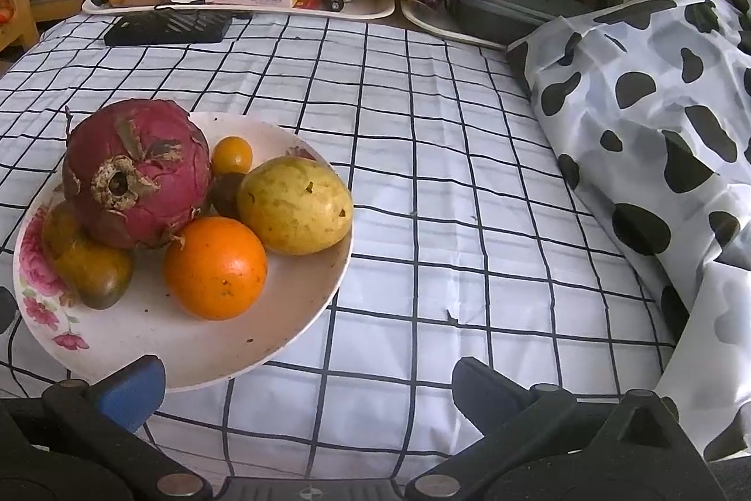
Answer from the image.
For someone standing across from the camera and looking straight back at it, is the round yellow-brown fruit located at [294, 201] to the right or left of the red fruit located at [134, 169]? Left.
Suppose the photo is turned upside down. Does the red fruit located at [134, 169] end up nearer the bottom than the small orange fruit located at [216, 262]? Yes.
To move the red fruit located at [134, 169] toward the middle of the image, do I slide it right or left? Right.
